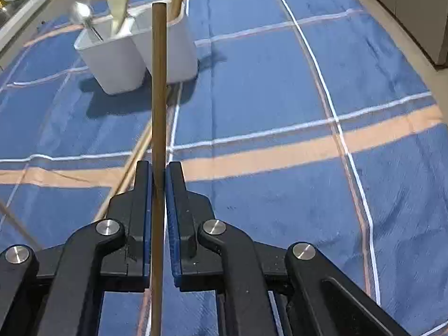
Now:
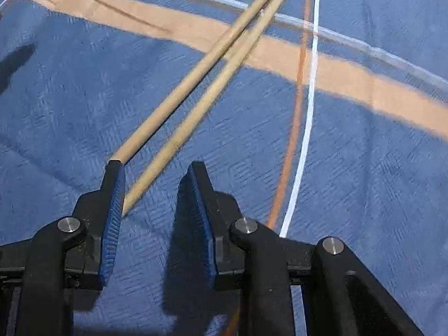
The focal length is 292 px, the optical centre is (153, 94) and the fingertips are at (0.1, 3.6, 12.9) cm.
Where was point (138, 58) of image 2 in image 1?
[86, 200]
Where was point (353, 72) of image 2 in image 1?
[200, 164]
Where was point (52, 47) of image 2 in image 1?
[46, 207]
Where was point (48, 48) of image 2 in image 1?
[44, 208]
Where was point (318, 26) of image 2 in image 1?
[173, 146]
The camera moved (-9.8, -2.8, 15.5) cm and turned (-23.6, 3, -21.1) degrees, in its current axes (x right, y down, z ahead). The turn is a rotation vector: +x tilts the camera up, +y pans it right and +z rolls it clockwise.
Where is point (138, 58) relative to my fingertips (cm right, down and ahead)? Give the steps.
In image 1: (86, 200)
Lens distortion: too large to triangulate
Depth by eye ≈ 16.0 cm
Right of the camera = (x − centre x) × depth ÷ focal length = (138 − 153) × 16.0 ÷ 292 = -0.8 cm
Down from the camera = (y − centre y) × depth ÷ focal length = (58 − 94) × 16.0 ÷ 292 = -2.0 cm
From the fingertips = (right, down, depth) − fingertips = (-0.8, -2.0, 16.0) − (0.1, 3.6, 12.9) = (-0.9, -5.6, 3.1) cm
Is that point where the fingertips would close? no
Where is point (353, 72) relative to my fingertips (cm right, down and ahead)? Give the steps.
In image 1: (200, 164)
Lens distortion: too large to triangulate
Depth by eye ≈ 14.6 cm
Right of the camera ≈ 12.1 cm
Down from the camera ≈ -1.3 cm
From the fingertips = (right, down, depth) − fingertips = (12.1, -1.3, 14.6) − (0.1, 3.6, 12.9) = (12.0, -4.9, 1.7) cm
Is that point where the fingertips would close? no
